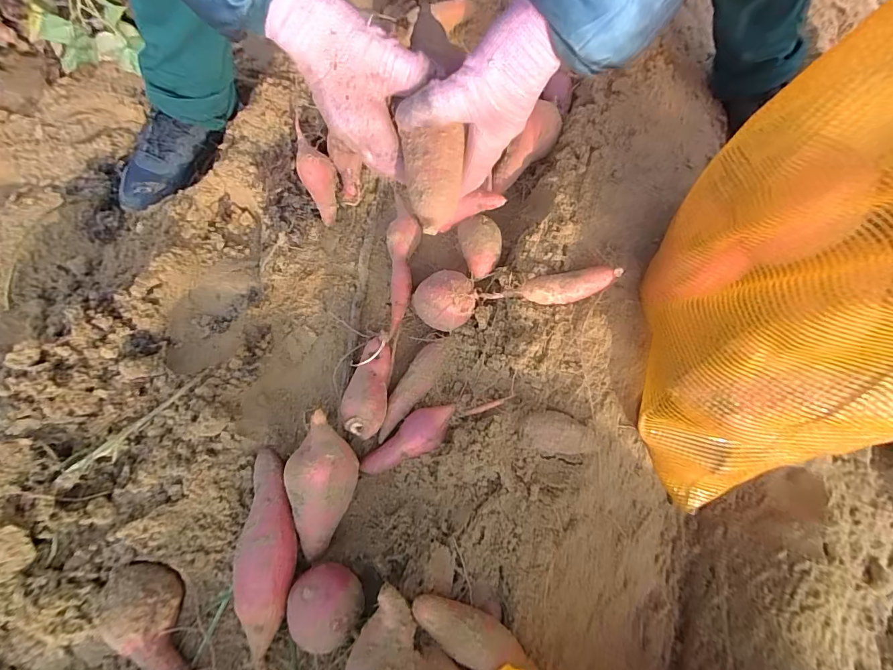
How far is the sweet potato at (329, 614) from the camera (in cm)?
37.8
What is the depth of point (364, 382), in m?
0.432
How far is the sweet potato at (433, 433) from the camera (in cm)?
44.1
